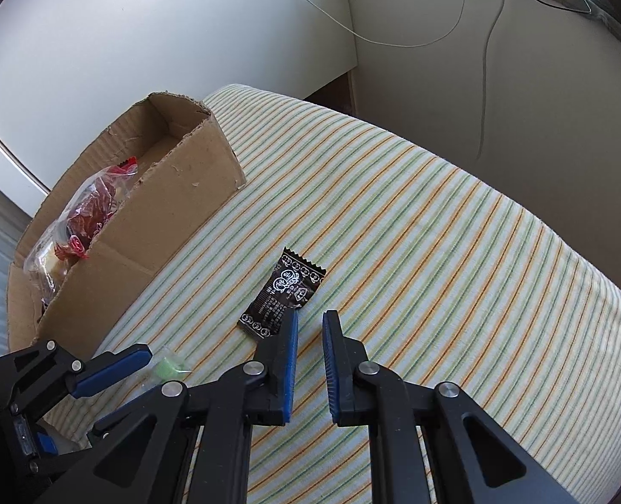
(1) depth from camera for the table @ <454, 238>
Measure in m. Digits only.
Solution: 0.137
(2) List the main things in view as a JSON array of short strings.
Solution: ["cardboard box", "clear and red plastic packaging", "black packet", "striped cloth", "robot gripper", "wires"]
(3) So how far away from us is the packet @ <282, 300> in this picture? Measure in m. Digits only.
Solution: 0.133
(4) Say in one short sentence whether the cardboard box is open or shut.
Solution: The cardboard box is open.
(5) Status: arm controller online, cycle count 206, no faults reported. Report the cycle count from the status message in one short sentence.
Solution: The cycle count is 206.
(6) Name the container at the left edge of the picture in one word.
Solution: Box
